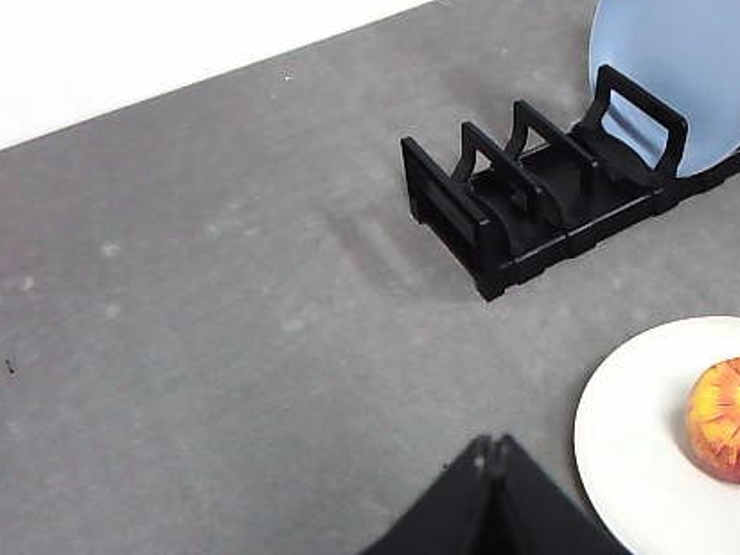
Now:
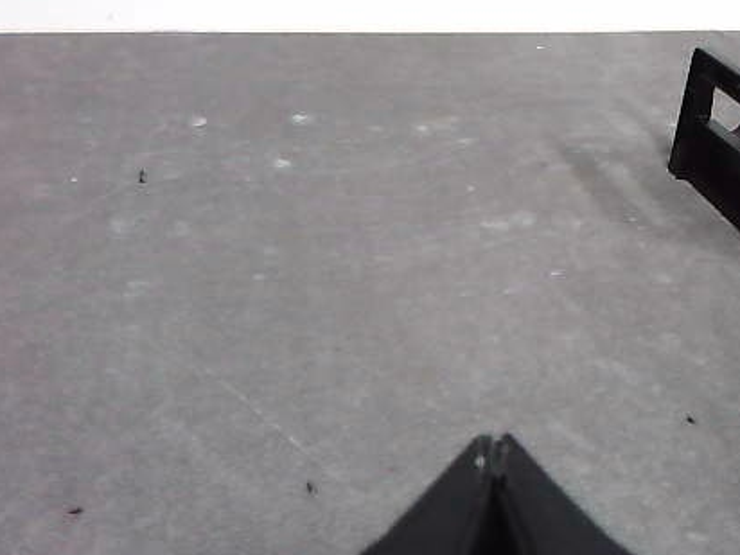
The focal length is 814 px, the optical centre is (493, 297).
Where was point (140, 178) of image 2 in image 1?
[10, 369]
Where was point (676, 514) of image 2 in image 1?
hidden
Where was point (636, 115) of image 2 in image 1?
[381, 151]
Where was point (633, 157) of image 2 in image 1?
[384, 207]
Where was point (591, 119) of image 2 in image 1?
[346, 168]
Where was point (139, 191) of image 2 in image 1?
[14, 383]
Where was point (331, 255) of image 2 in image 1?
[180, 401]
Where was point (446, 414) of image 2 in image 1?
[293, 517]
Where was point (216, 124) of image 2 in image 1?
[43, 281]
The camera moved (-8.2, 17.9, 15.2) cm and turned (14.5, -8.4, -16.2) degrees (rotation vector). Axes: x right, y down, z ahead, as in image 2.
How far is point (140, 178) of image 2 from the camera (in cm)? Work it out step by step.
Same point in image 1: (10, 369)
Lens distortion: small
Without the rotation = (10, 369) rotated by (-14.5, 8.4, 16.2) degrees = (117, 450)
Parallax in y = 450 - 178 = 272 px
Pixels from centre = 450 - 297 = 153 px
Depth = (focal length · move down - pixels from centre · move ahead) / parallax = (814 · 17.9 - 153 · 15.2) / 272 = (14570.6 - 2325.6) / 272 = 12245 / 272 = 45.0 cm
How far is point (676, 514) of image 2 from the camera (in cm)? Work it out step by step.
Same point in image 1: hidden, so can't triangulate
Estimated depth ≈ 27.9 cm
